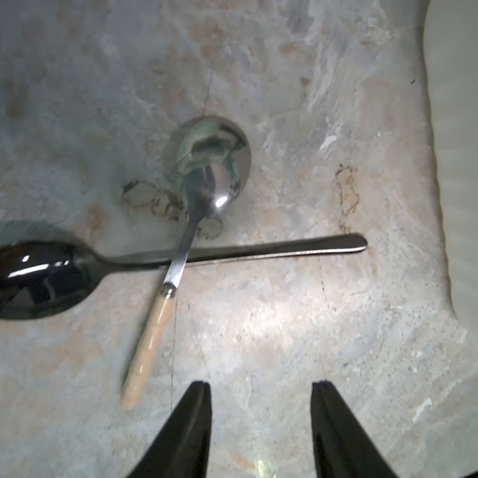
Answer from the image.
How far do the arm's fingertips sit from the black spoon at pixel (115, 263)?

4.3 inches

Left/right offset of the wooden-handled spoon at pixel (192, 224) with respect to the end effector?

left 1.6 inches

Please estimate how far the wooden-handled spoon at pixel (192, 224) lies ahead of the gripper tips along its pointing axis.

3.2 inches

